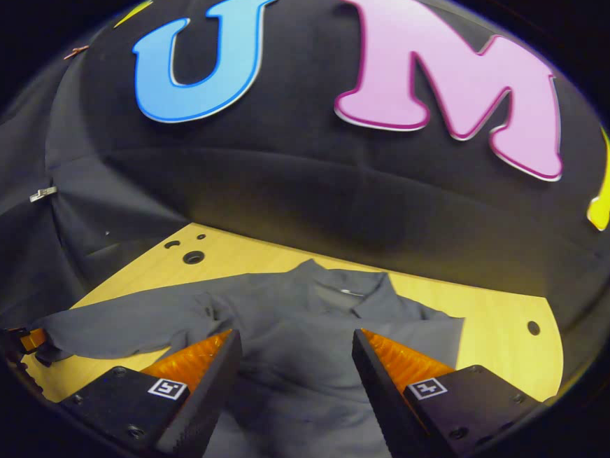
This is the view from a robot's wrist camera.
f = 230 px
Input: What's the z-distance of the black cloth wall at (x=338, y=192) from the camera?
Output: Close to 0.359 m.
Input: Does the gap between the lens and the grey collared shirt at (x=303, y=317) exceed 0.6 m?
Output: no
Input: Does point (x=222, y=89) appear deeper in the image than point (x=210, y=241)?
Output: no
Input: Checking: how far is point (x=189, y=96) from my camera right now?
Output: I'd say 0.270 m.
Input: How far away from the viewer does point (x=124, y=330) sit?
Output: Somewhere near 0.252 m.
Input: Pick the farther one: point (x=159, y=354) or point (x=260, y=184).
Output: That would be point (x=260, y=184).
Input: How far is point (x=213, y=211) from me, looking through this camera?
Output: Its depth is about 0.524 m.
Input: Based on this photo, what's the distance between the grey collared shirt at (x=303, y=317) and the black cloth wall at (x=338, y=192)?
Output: Approximately 0.233 m.
